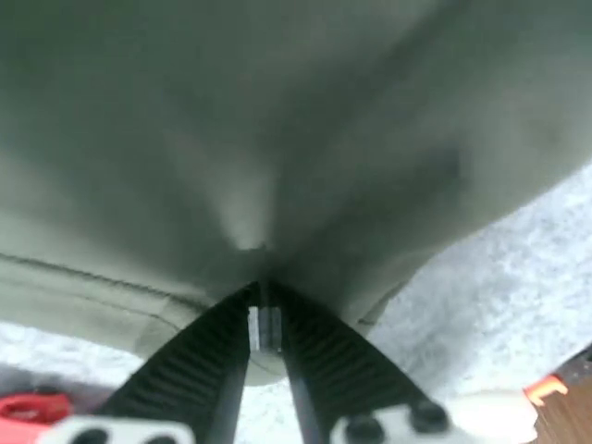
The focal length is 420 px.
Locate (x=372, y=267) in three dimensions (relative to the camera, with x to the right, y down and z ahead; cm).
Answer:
(2.4, 1.4, 12.6)

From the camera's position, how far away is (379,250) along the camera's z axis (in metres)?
0.123

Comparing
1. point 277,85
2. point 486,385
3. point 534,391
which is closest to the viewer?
point 277,85

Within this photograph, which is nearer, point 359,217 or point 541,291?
point 359,217

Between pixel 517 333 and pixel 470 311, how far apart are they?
0.112 feet

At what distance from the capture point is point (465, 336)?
0.169 meters

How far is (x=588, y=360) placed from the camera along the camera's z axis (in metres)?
0.211

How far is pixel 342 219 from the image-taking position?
4.59 inches

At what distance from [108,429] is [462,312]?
0.128m

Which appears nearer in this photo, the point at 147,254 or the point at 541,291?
the point at 147,254

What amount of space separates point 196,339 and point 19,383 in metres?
0.077

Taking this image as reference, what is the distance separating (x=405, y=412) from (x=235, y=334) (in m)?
0.045

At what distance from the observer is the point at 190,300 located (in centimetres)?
12.4

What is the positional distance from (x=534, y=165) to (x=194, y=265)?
0.098 m

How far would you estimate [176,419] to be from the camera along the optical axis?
80mm

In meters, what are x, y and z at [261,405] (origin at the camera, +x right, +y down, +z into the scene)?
(-0.014, 0.076, 0.175)

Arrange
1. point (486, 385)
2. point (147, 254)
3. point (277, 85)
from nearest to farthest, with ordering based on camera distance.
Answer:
point (277, 85), point (147, 254), point (486, 385)

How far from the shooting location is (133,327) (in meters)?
0.124

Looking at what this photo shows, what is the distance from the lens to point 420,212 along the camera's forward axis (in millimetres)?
118

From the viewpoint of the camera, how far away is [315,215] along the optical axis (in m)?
0.115

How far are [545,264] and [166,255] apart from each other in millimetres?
129

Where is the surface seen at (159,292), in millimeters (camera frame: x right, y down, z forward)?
(-39, 20, 122)

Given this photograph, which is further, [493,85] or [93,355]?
[93,355]
